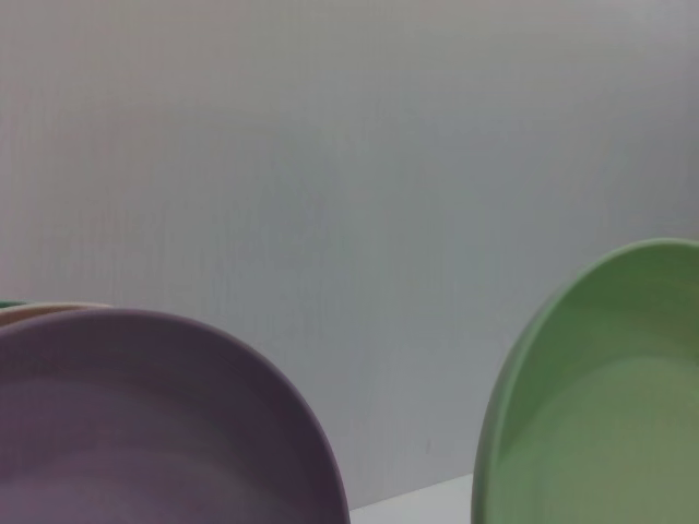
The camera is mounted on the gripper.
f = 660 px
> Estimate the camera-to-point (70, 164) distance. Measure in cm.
The camera is 41.5 cm from point (70, 164).
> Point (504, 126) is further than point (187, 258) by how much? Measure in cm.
Around 15.9 cm deeper.
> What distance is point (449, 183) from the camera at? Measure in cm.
That's 58.6 cm.
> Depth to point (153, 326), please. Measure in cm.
Roughly 23.2 cm.
